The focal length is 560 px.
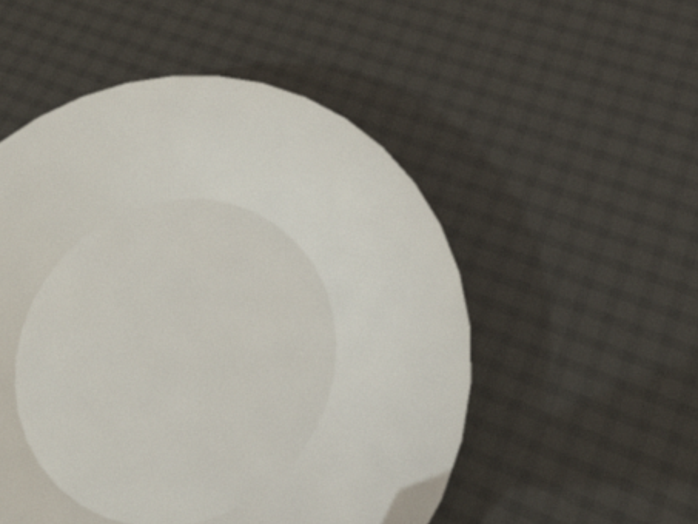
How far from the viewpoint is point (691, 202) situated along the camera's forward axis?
0.197 meters

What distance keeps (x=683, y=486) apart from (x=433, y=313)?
0.092 m

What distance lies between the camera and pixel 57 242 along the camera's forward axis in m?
0.200

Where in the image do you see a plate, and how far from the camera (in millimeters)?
(168, 333), 190 millimeters

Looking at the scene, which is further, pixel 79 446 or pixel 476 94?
pixel 476 94

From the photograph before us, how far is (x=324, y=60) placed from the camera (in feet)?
0.731

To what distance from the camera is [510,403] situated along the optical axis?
0.180 meters

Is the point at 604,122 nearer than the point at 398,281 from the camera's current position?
No

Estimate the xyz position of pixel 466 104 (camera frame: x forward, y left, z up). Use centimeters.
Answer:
(21.3, -4.5, 6.0)

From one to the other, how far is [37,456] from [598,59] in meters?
0.245

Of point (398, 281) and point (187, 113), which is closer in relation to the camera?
point (398, 281)

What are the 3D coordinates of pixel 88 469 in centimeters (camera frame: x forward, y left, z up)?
(17.8, 8.4, -6.7)

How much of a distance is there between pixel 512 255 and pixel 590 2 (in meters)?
0.112

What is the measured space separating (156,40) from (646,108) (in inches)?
7.68

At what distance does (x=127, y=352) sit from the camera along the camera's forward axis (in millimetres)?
189

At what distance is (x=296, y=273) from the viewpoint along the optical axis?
19.3cm

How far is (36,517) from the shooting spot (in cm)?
17.1

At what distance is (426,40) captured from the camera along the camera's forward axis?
0.223m
